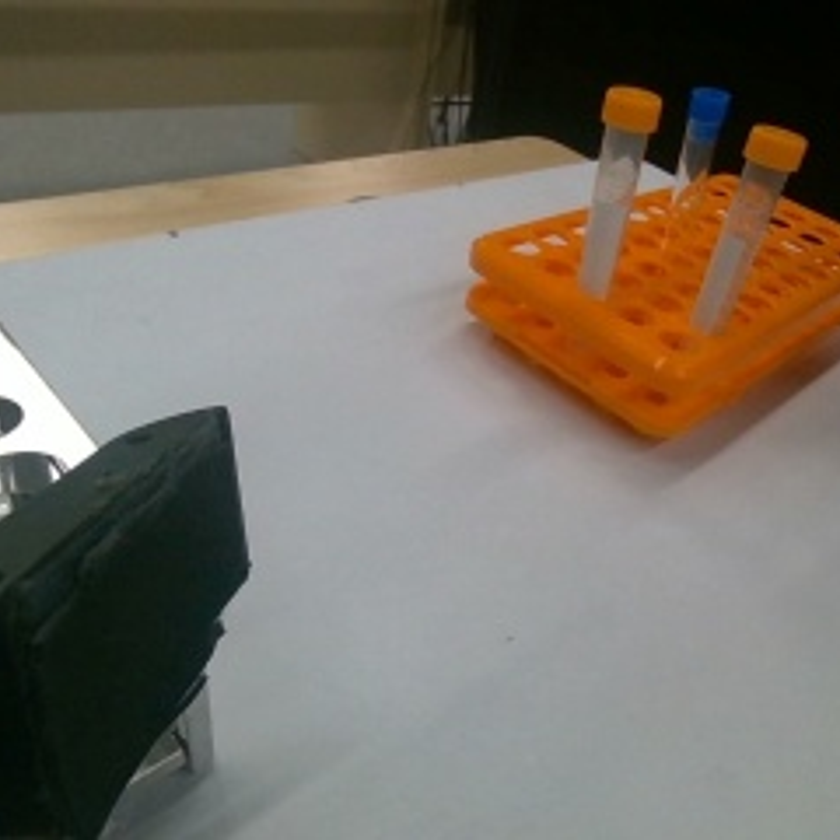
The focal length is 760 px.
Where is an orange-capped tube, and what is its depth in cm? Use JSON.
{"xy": [631, 106], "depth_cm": 27.6}
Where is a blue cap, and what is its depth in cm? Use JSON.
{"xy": [708, 96], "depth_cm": 32.7}
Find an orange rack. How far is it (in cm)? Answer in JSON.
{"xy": [663, 372], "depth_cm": 29.6}
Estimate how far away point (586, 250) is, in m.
0.31
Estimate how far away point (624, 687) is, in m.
0.23
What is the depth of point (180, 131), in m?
2.12
